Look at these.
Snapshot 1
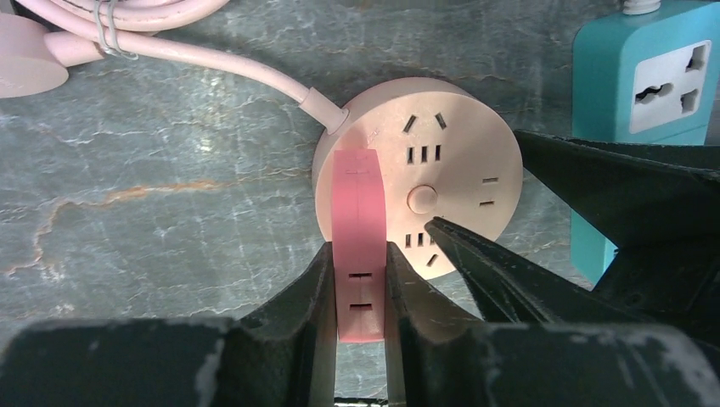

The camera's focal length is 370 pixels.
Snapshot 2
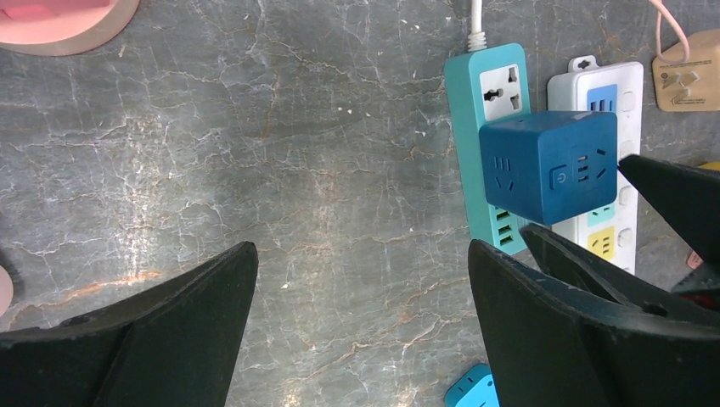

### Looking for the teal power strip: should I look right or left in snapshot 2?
right

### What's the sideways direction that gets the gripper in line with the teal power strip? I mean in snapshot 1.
right

